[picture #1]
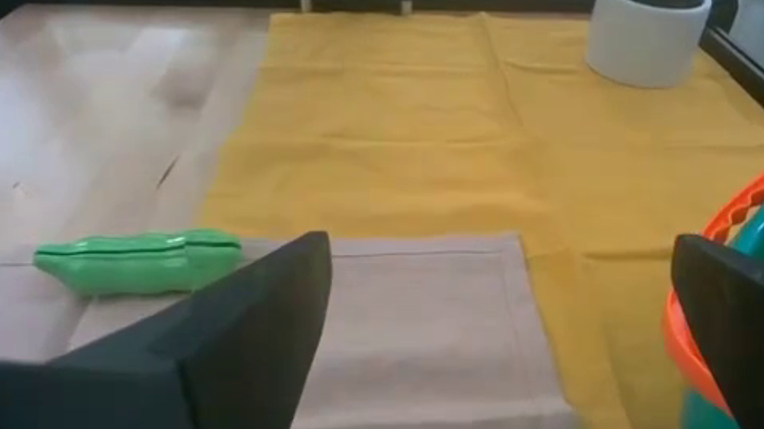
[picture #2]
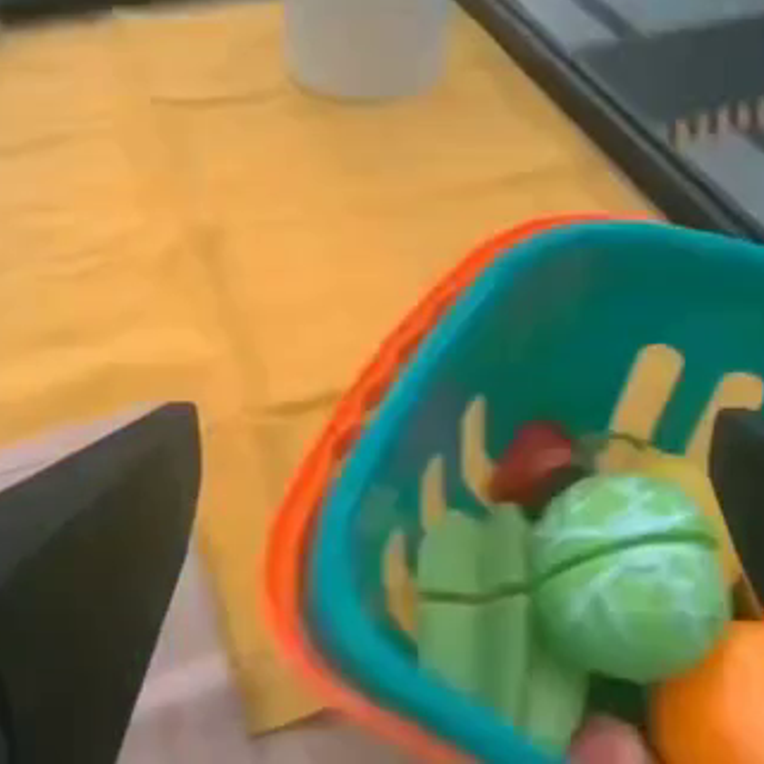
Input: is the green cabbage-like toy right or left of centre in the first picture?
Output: Left.
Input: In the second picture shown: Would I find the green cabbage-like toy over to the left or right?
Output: Right.
